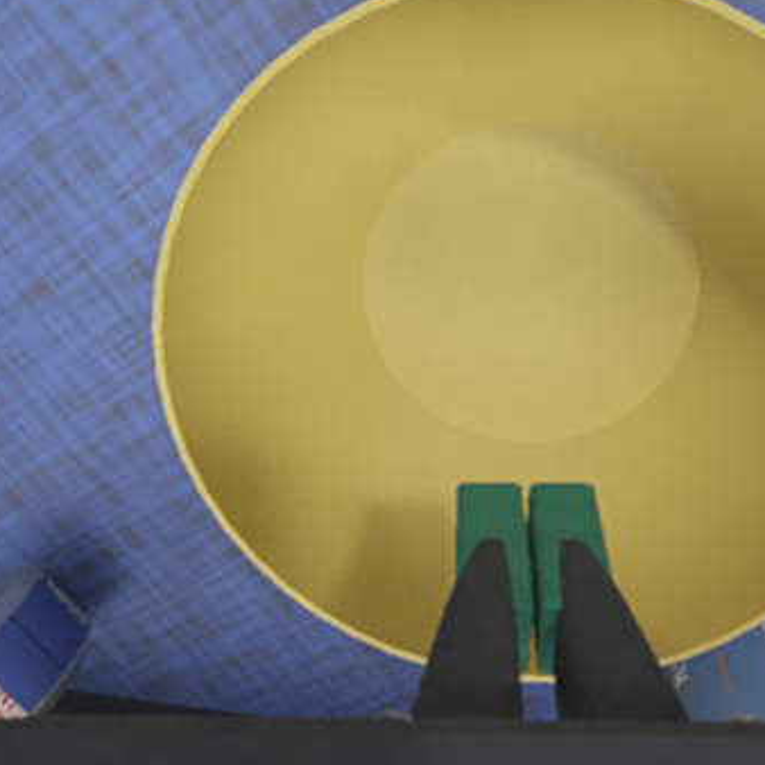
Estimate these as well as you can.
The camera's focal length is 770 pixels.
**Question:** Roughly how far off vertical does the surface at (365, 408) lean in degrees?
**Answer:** 41

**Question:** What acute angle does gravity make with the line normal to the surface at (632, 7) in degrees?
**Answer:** 75

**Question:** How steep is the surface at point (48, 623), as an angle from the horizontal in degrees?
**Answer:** 78

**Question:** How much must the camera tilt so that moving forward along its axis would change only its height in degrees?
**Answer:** 27

